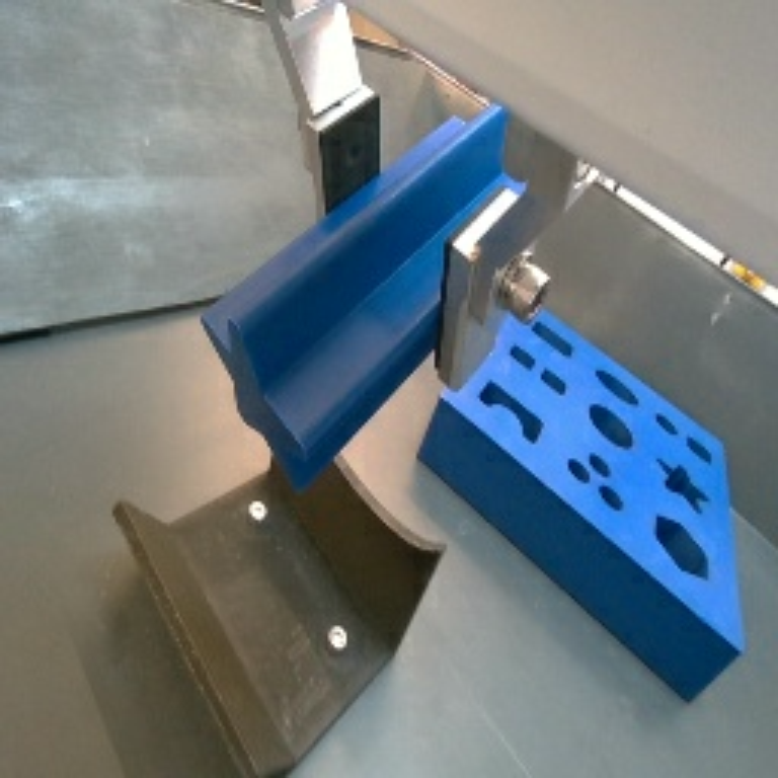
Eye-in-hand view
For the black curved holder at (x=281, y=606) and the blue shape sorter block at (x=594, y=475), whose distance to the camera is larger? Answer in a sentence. For the black curved holder at (x=281, y=606) versus the blue shape sorter block at (x=594, y=475), the deeper object is the blue shape sorter block.
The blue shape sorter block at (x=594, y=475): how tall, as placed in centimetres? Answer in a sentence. The blue shape sorter block at (x=594, y=475) rises 5.1 cm from the tabletop.
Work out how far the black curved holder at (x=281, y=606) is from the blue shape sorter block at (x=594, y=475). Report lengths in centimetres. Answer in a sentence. The straight-line distance between the black curved holder at (x=281, y=606) and the blue shape sorter block at (x=594, y=475) is 24.3 cm.
